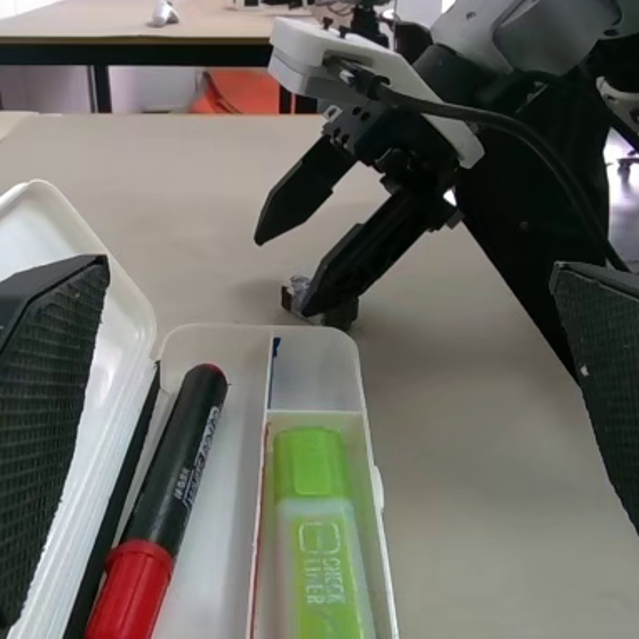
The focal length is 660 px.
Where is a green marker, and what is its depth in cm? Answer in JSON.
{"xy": [322, 588], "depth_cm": 17.5}
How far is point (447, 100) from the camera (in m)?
0.309
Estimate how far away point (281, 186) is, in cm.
34.1
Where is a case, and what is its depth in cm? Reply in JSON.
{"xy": [292, 376], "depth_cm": 28.2}
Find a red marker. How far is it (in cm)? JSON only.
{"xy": [140, 563], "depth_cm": 18.2}
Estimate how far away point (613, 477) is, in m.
0.085
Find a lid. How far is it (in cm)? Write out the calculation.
Location: (307, 454)
Edges: (274, 465), (345, 461)
Size in the image = √((345 - 274)² + (465 - 461)²) = 71 px
Actual size ≈ 2.4 cm
Depth = focal length × actual size / size in the image = 660 × 2.4 / 71 = 22.3 cm
